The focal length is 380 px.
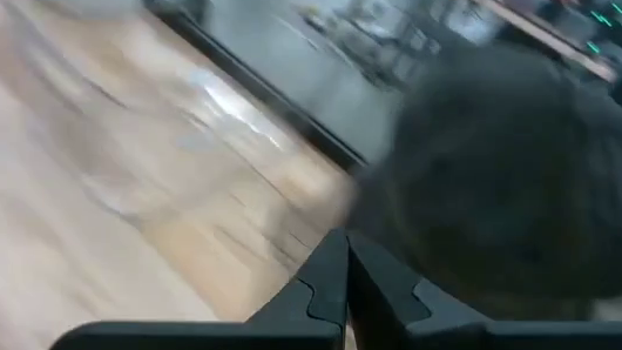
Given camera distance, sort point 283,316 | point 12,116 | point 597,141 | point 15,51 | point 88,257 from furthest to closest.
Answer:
point 15,51
point 12,116
point 88,257
point 597,141
point 283,316

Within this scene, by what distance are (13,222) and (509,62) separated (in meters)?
0.31

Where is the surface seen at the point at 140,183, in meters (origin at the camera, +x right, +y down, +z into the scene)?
(-0.138, 0.007, 0.306)

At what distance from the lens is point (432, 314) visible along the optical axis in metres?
0.06

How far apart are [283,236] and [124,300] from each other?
0.13 metres

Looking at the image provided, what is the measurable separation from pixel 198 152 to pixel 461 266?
263mm

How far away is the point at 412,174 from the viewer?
7.85 inches

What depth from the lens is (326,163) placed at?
0.43m

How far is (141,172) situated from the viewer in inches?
12.43

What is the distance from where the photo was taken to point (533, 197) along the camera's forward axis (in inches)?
6.30

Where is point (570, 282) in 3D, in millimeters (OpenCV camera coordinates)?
(106, 44, 155)

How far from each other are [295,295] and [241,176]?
0.30m

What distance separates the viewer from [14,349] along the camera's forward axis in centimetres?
19.7

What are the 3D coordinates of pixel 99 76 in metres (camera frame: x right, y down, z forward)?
(-0.213, -0.098, 0.380)

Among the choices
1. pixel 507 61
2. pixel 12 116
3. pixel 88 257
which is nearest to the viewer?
pixel 507 61

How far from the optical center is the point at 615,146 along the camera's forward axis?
158mm

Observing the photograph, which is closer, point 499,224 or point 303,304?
point 303,304

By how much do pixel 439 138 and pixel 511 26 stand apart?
112.06 inches

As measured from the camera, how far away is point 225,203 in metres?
0.33

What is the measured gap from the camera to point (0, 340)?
0.20 m

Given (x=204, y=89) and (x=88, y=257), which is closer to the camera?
(x=88, y=257)

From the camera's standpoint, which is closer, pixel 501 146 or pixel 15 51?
pixel 501 146

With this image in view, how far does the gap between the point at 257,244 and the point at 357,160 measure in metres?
0.17
